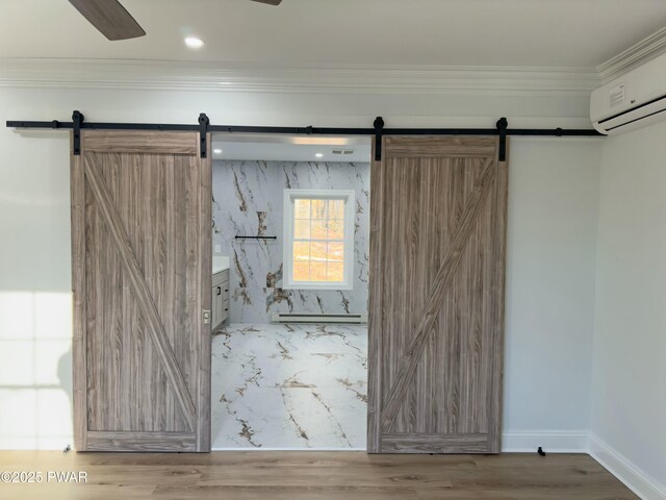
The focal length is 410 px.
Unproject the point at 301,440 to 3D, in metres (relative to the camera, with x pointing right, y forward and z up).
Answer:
(-0.23, 2.99, -1.39)

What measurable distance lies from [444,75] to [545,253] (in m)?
1.40

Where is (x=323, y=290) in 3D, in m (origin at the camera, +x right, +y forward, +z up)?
(-0.16, 6.44, -0.63)

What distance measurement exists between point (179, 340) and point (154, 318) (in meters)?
0.22

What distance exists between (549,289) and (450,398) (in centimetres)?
103

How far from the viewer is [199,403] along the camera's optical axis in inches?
110

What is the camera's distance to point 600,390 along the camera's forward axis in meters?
2.79

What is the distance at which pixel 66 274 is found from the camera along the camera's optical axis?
2.77 metres

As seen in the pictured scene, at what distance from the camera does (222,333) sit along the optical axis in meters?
5.86

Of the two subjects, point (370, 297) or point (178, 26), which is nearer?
point (178, 26)

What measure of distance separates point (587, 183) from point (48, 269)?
3.73 m

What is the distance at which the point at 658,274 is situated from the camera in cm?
234

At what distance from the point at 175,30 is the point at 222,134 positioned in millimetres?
689

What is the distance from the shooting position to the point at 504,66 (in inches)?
106

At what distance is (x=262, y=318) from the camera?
6.45 m

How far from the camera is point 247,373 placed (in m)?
4.39

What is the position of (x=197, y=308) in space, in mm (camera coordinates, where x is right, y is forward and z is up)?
(-924, 2785, -400)

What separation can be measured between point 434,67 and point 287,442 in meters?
2.80

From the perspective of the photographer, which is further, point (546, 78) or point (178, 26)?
point (546, 78)

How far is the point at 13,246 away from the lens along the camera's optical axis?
276 cm

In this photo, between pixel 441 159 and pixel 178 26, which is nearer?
pixel 178 26
